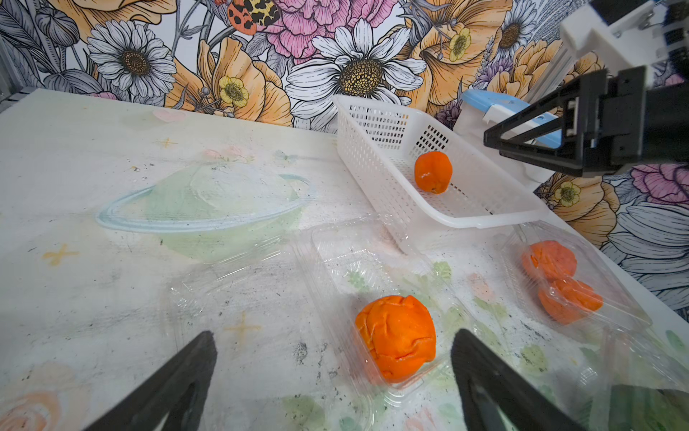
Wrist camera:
Measured at the fingertips, my distance to the orange at (395, 327) is 0.126 meters.
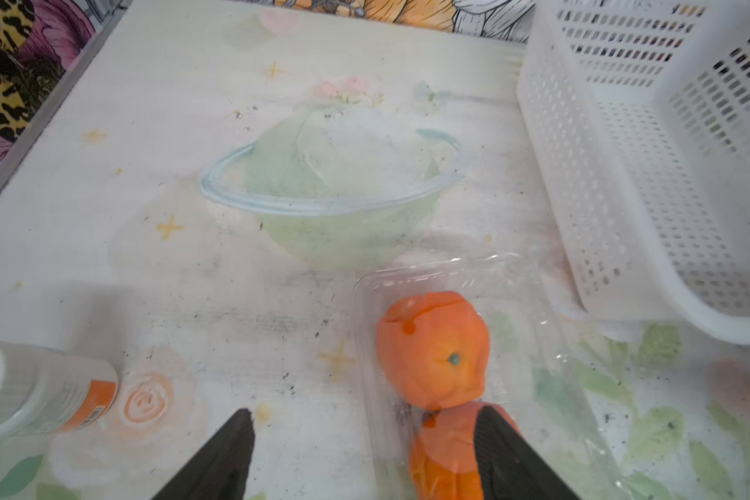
Measured at the fingertips, my distance to the bottle is 0.164 meters.
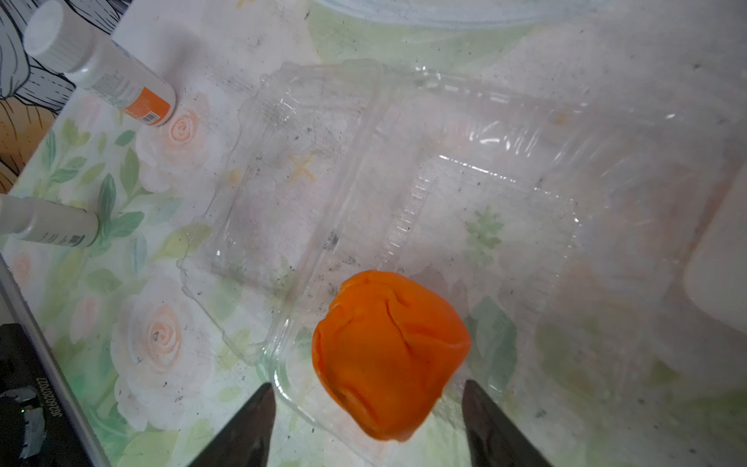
Measured at the fingertips, my distance to the container at (535, 205) is 0.138 meters.
